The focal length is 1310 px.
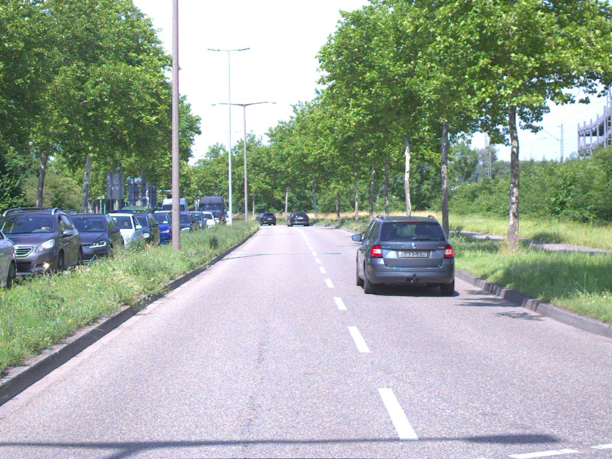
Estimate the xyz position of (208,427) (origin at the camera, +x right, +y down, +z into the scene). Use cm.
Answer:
(-66, 133, 890)

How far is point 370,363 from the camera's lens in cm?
1267

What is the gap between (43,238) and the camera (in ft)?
85.9

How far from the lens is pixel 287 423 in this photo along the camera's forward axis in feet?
29.5

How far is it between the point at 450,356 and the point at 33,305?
4766 mm

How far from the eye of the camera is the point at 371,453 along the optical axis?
792 cm

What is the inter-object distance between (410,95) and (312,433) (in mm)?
44900

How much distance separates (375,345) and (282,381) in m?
3.26

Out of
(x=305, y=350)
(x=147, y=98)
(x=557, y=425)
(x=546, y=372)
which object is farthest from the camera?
(x=147, y=98)

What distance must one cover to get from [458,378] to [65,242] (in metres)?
16.1

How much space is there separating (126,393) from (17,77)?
41.4 metres

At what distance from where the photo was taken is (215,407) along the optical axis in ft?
31.9

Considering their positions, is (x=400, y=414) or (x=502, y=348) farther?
(x=502, y=348)

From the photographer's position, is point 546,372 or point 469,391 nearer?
point 469,391

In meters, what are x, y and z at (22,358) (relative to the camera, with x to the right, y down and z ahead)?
(-2.39, 1.08, 11.02)

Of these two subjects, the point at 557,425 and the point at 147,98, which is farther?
the point at 147,98

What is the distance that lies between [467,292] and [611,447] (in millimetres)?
15491

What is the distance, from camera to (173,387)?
10743 millimetres

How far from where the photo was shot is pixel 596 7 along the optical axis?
1364 inches

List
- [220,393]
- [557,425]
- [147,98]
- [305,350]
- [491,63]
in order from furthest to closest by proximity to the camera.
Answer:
[147,98]
[491,63]
[305,350]
[220,393]
[557,425]

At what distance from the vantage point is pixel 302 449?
8.12m

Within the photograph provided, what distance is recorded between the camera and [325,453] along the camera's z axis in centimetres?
794

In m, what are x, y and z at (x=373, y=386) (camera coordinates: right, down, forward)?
(0.57, 1.31, 11.02)
